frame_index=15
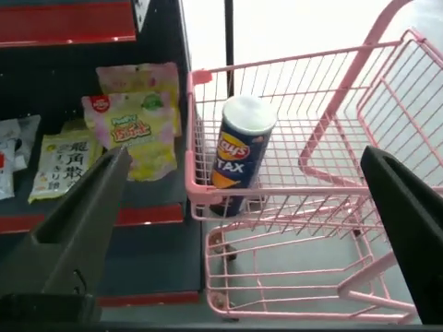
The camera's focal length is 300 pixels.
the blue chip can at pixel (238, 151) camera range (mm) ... 395
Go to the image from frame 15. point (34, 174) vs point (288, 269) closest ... point (34, 174)
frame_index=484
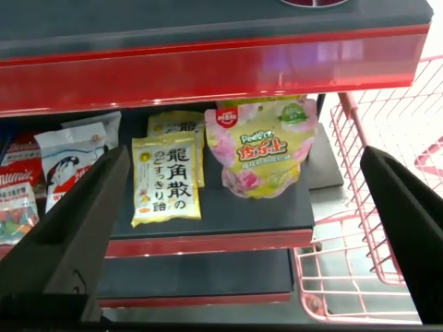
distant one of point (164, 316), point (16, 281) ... point (164, 316)
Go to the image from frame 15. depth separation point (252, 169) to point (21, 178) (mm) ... 277
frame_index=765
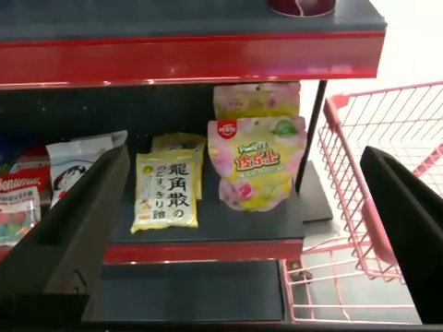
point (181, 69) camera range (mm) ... 270
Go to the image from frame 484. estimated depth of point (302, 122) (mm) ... 462
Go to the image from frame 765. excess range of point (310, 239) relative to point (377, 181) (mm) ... 994
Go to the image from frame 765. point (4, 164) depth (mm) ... 703
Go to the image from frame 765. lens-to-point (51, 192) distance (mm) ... 638
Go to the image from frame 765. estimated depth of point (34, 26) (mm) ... 270
